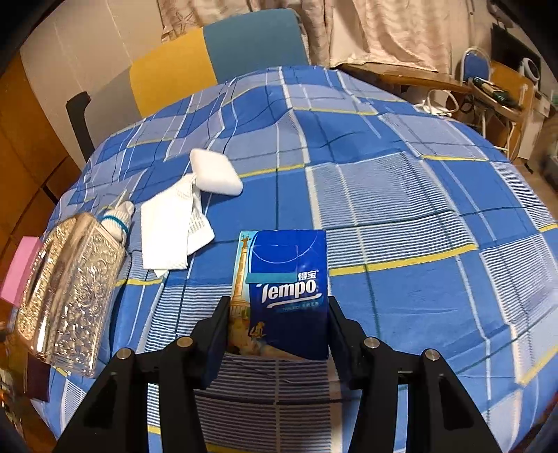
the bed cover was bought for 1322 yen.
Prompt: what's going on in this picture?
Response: a black gripper is reaching toward a dark blue packet on a cloth-covered bed, with some white items and a shiny metallic object off to the left.

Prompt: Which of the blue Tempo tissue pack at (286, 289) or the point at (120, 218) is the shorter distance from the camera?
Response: blue Tempo tissue pack

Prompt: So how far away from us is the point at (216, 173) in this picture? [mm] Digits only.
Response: 245

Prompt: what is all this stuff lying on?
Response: it's on a bed with a patterned cover.

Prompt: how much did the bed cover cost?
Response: it cost 1322 yen.

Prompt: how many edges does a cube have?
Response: a cube has 12 edges.

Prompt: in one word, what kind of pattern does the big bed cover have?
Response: plaid

